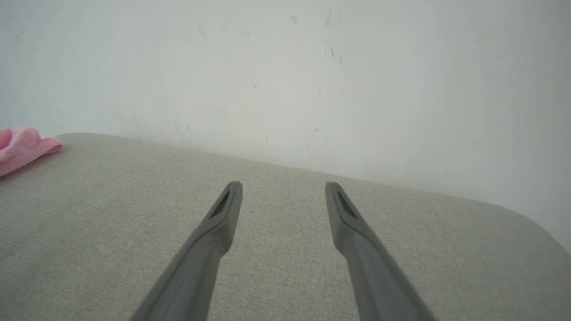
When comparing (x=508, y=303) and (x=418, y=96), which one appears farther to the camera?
(x=418, y=96)

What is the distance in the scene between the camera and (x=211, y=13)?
0.433 meters

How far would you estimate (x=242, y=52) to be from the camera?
0.459 m

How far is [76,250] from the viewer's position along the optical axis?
240 mm

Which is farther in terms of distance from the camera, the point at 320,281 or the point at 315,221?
the point at 315,221

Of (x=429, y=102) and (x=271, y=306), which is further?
(x=429, y=102)

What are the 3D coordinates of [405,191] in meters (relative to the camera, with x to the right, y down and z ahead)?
(0.216, 0.026, 0.394)

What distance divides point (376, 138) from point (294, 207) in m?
0.272

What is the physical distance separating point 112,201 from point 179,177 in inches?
3.94

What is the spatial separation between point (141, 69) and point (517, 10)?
2.492 feet

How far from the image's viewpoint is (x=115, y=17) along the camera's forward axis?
48.9cm

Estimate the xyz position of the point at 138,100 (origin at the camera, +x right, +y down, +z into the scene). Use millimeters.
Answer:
(-410, -212, 603)

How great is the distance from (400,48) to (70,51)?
0.828m

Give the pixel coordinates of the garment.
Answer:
[22, 149]

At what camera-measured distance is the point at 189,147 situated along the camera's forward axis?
645 mm

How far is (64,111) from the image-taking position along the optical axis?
0.708 m

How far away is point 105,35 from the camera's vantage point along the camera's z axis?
522 millimetres

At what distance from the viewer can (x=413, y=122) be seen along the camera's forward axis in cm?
44.0
